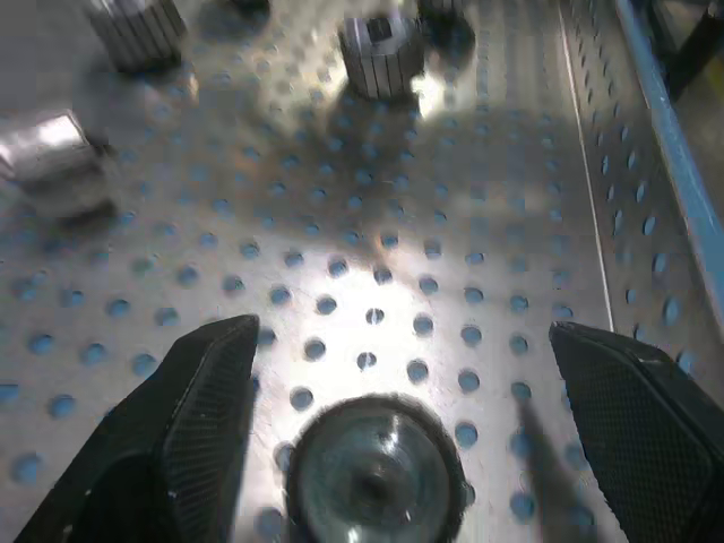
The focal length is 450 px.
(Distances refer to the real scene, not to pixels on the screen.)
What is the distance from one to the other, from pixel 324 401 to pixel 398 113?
0.129 meters

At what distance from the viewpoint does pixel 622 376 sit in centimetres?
7.6

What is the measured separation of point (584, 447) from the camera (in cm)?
8.7

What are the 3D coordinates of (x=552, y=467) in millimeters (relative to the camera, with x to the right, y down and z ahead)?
(46, 46, 107)

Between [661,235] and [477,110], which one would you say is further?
[477,110]

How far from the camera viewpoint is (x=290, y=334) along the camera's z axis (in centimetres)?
12.8

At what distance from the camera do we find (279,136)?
178 mm

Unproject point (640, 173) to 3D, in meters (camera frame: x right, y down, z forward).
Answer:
(0.096, -0.036, 0.153)

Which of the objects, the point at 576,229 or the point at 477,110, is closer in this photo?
the point at 576,229

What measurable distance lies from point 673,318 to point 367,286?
3.40 inches

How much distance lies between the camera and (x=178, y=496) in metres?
0.063

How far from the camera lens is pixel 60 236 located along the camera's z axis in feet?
0.466

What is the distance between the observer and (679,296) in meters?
0.124

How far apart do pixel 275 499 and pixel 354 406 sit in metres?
0.026

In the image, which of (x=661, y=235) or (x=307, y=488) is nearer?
(x=307, y=488)

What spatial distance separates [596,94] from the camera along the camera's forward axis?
0.624 feet

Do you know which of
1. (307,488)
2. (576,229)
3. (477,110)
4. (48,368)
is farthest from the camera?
(477,110)

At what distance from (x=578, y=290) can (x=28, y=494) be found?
155 millimetres

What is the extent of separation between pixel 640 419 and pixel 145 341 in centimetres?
11.8

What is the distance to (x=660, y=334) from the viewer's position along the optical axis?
12.4 centimetres

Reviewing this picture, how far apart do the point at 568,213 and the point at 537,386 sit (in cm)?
7.0

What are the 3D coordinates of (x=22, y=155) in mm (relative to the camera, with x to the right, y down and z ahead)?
(-94, -34, 122)

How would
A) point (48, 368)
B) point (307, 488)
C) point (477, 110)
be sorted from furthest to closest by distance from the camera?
point (477, 110) → point (48, 368) → point (307, 488)
